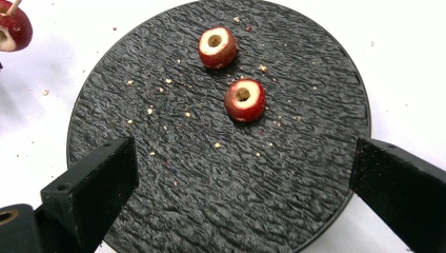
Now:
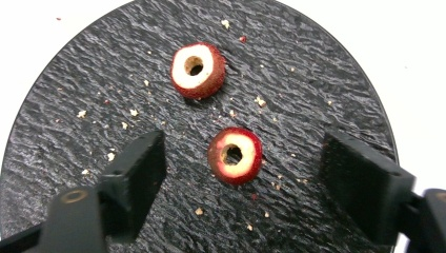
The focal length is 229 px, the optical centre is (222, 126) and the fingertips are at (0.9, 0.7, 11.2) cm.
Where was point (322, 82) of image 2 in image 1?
[306, 51]
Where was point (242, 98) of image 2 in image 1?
[249, 67]
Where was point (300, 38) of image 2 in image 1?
[289, 24]
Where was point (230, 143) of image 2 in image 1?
[241, 88]
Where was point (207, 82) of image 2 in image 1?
[224, 50]
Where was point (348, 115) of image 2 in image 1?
[328, 68]
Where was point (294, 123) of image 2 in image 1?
[289, 82]
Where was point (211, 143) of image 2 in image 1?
[227, 89]
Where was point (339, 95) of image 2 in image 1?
[319, 57]
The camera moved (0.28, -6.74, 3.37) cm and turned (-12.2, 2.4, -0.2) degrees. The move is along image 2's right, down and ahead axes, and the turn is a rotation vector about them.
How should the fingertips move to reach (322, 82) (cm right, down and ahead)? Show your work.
Same point in image 1: (306, 51)
Lens distortion: small
With the camera's turn undone = (306, 51) rotated by (12.2, -2.4, 0.2) degrees = (303, -6)
Parallax in y = -6 - 82 = -88 px
Pixels from centre = -6 - 126 = -132 px
Depth = (focal length · move down - pixels from centre · move ahead) / parallax = (229 · (-6.74) - (-132) · 3.37) / (-88) = (-1543.46 - (-444.84)) / (-88) = -1098.62 / (-88) = 12.5 cm
Right of the camera = (x - centre x) · depth / focal length = (322 - 222) · 12.5 / 229 = 5.5 cm
Down from the camera = (y - centre y) · depth / focal length = (82 - 126) · 12.5 / 229 = -2.4 cm
Offset = (right, down, depth) - fingertips = (5.5, -2.4, 12.5) - (0.9, 0.7, 11.2) = (4.6, -3.1, 1.3) cm
Between the fingers? no
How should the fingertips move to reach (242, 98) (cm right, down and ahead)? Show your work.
Same point in image 1: (249, 67)
Lens distortion: small
With the camera's turn undone = (249, 67) rotated by (12.2, -2.4, 0.2) degrees = (241, 12)
Parallax in y = 12 - 98 = -86 px
Pixels from centre = 12 - 126 = -114 px
Depth = (focal length · move down - pixels from centre · move ahead) / parallax = (229 · (-6.74) - (-114) · 3.37) / (-86) = (-1543.46 - (-384.18)) / (-86) = -1159.28 / (-86) = 13.5 cm
Right of the camera = (x - centre x) · depth / focal length = (242 - 222) · 13.5 / 229 = 1.2 cm
Down from the camera = (y - centre y) · depth / focal length = (98 - 126) · 13.5 / 229 = -1.7 cm
Offset = (right, down, depth) - fingertips = (1.2, -1.7, 13.5) - (0.9, 0.7, 11.2) = (0.3, -2.4, 2.3) cm
Between the fingers? no
